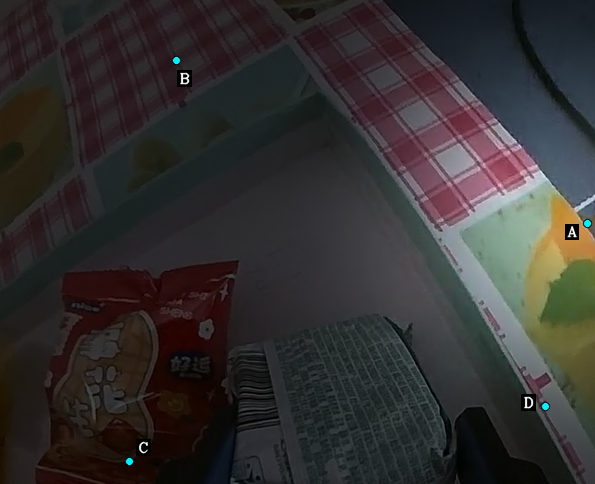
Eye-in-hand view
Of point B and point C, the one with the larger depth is point B.
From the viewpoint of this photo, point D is 5 inches away.
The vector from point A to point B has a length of 8 inches.
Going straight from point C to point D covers 5 inches.
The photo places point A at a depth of 6 inches.
